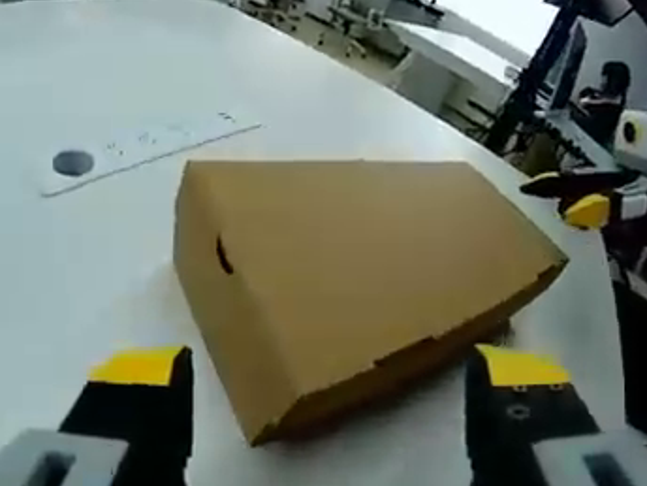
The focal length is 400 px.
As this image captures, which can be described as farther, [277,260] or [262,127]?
[262,127]

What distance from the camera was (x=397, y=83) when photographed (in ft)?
8.983

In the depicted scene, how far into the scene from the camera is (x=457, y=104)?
331.5 centimetres

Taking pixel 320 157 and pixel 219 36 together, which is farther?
pixel 219 36

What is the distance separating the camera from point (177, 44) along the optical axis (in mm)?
595

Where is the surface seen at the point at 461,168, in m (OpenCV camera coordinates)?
(0.142, -0.073, 0.383)

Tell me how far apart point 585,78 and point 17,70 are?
5321 millimetres

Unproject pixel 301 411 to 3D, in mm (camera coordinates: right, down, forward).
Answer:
(-10, 83, 181)

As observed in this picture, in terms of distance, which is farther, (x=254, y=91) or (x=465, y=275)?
(x=254, y=91)

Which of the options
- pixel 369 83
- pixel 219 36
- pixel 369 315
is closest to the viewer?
pixel 369 315

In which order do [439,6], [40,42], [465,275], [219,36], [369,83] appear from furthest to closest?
[439,6] → [369,83] → [219,36] → [40,42] → [465,275]

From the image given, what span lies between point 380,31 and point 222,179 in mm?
5156

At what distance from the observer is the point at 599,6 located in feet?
3.835

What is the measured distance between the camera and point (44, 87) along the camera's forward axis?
0.359 meters

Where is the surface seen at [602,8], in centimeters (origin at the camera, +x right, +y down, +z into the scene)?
(121.8, -93.4, 114.8)

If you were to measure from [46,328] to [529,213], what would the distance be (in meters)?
0.695

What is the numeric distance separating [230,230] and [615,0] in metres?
1.795

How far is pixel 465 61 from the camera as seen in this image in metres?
1.909

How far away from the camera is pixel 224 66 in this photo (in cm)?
59.1

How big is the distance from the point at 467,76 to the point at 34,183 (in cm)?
214.0

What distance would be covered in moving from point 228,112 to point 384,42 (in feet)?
16.004

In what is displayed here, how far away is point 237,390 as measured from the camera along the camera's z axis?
0.207 meters

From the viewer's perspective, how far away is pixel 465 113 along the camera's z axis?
3423mm
